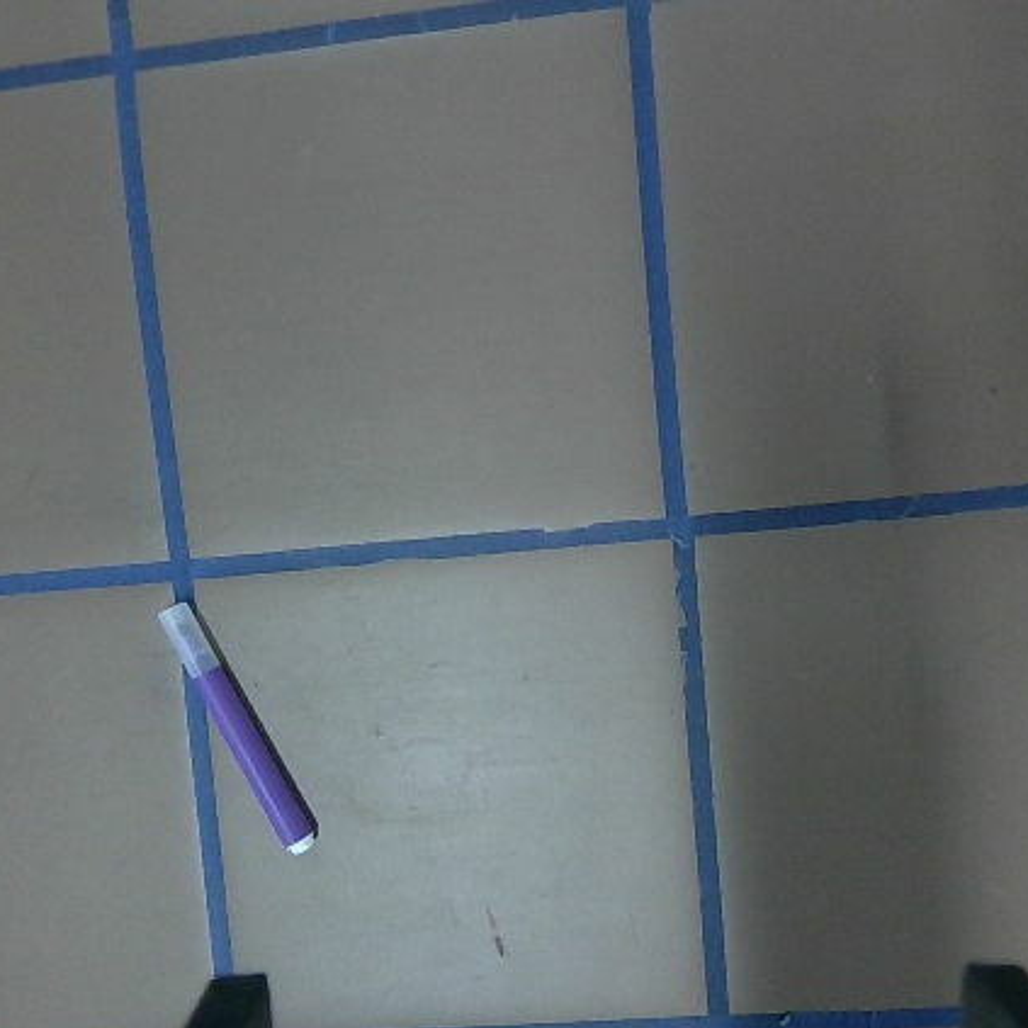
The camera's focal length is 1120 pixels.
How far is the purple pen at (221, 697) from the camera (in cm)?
53.8
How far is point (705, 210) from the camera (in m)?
0.502
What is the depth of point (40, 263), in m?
0.532
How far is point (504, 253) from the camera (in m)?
0.512
